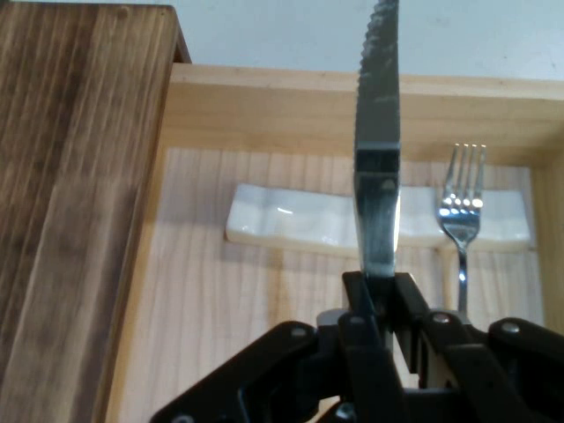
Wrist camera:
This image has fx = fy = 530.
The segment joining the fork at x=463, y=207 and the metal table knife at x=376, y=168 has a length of 25cm.
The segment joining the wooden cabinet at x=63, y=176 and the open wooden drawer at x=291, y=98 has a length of 15cm.
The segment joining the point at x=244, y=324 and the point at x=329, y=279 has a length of 7cm.
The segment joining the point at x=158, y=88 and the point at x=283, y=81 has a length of 8cm.
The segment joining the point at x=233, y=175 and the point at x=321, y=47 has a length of 16cm.
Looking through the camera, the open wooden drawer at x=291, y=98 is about 36cm away.
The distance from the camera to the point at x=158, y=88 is 33cm.
